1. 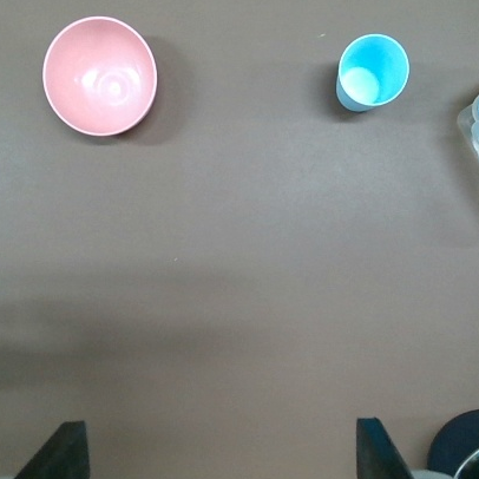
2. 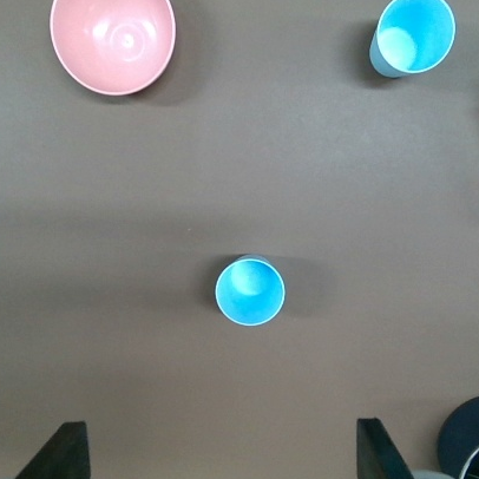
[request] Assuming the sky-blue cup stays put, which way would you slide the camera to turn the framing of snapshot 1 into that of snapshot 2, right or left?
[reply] Right.
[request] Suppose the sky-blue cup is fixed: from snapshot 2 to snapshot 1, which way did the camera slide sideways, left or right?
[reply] Left.
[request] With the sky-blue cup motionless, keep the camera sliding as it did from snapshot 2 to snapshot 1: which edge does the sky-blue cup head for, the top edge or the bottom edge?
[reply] The top edge.
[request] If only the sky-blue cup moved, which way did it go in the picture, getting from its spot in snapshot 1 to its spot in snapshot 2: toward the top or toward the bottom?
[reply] Toward the bottom.
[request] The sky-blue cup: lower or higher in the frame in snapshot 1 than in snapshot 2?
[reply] Higher.
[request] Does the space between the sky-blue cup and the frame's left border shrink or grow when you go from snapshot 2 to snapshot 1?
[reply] Grow.
